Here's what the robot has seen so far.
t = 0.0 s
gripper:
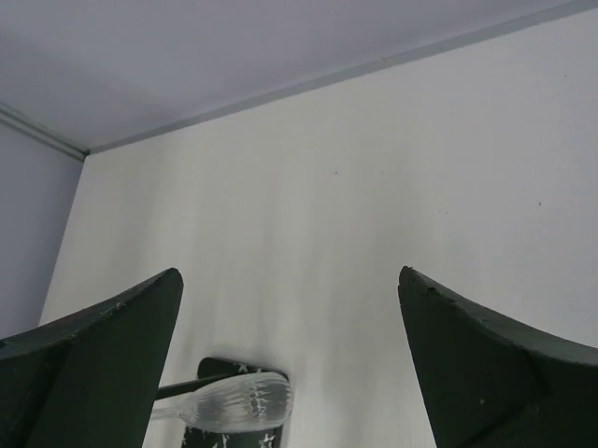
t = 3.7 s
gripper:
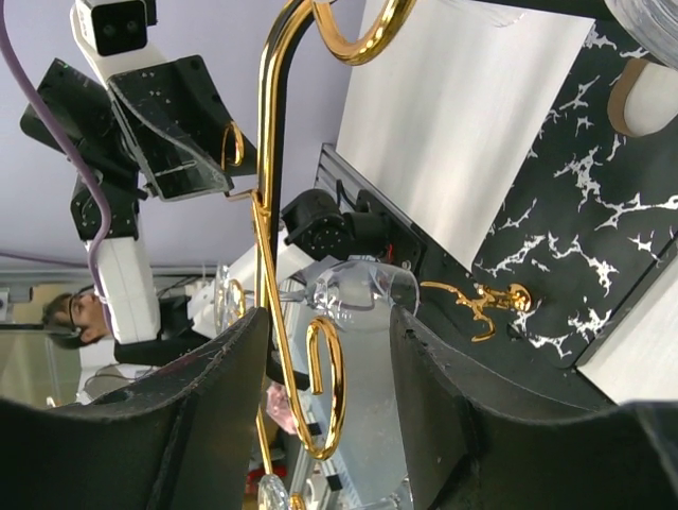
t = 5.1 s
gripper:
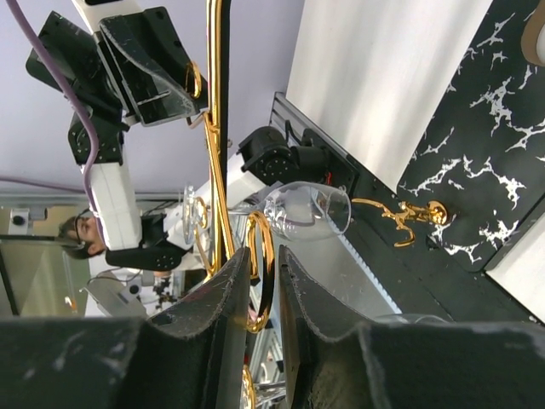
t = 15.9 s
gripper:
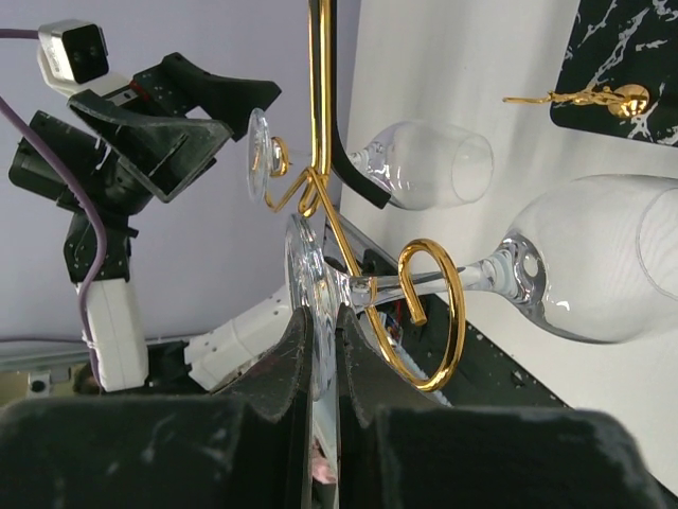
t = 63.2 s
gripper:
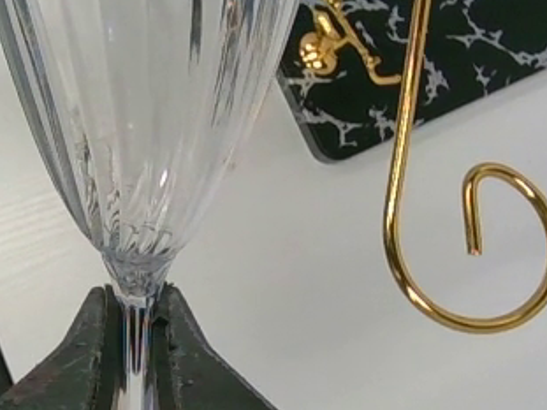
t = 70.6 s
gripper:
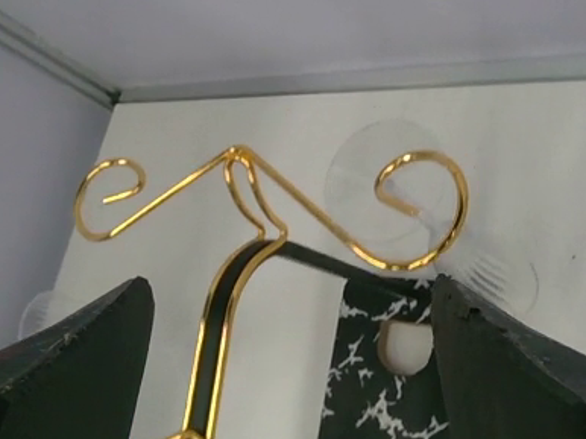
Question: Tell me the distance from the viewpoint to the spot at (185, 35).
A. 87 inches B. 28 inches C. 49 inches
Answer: B.

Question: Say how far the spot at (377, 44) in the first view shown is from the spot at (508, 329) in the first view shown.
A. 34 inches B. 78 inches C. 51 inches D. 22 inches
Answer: D.

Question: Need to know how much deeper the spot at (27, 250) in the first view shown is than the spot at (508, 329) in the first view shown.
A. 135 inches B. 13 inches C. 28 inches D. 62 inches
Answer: C.

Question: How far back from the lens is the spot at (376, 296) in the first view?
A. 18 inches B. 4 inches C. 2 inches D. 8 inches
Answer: A.

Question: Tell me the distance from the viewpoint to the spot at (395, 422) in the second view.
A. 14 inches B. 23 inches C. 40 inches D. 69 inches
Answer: B.

